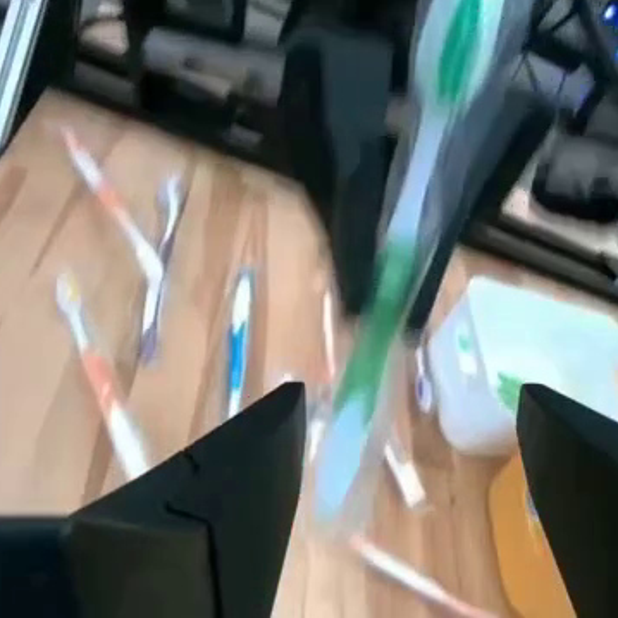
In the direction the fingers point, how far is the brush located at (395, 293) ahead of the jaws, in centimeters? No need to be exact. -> 4 centimeters
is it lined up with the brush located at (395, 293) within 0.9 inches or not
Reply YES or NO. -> YES
